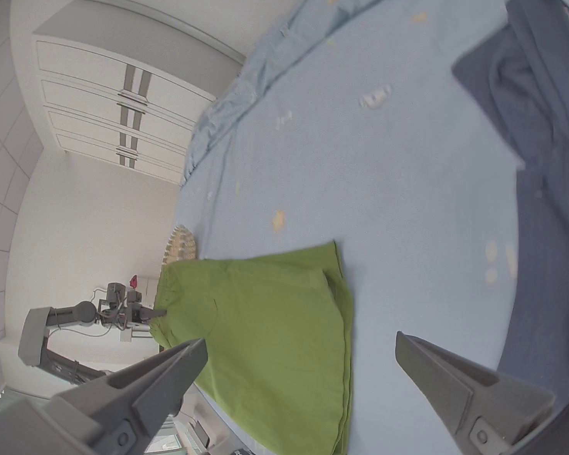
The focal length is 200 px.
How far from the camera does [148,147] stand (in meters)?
1.705

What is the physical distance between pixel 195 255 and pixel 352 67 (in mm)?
643

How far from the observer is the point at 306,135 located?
0.338 meters

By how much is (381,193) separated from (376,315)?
12.8 centimetres

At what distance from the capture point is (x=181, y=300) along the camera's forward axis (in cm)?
46.4

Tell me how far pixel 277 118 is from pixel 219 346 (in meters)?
0.499

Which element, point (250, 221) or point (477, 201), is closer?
point (477, 201)

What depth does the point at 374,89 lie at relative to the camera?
0.792 feet

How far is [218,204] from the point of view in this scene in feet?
1.928

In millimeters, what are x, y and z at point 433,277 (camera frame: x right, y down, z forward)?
(128, 41, 142)

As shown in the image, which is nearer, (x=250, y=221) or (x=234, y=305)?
(x=234, y=305)

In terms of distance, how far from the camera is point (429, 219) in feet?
0.516

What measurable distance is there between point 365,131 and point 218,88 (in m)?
1.392

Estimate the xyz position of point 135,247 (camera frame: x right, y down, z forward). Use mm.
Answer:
(-2208, 258, 2561)

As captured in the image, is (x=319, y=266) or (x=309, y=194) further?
(x=309, y=194)

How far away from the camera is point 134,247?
8.362 ft

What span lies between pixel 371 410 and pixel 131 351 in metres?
3.926

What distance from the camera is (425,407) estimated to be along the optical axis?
0.106m

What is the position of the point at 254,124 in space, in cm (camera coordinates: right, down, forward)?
(-8.9, -30.1, 55.1)

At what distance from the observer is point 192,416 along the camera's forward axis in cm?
36.3

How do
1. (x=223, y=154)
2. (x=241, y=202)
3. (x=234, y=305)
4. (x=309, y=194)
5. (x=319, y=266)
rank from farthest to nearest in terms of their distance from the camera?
(x=223, y=154) > (x=241, y=202) > (x=234, y=305) > (x=309, y=194) > (x=319, y=266)

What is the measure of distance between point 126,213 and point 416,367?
3.255 m

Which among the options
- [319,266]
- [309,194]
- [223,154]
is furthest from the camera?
[223,154]
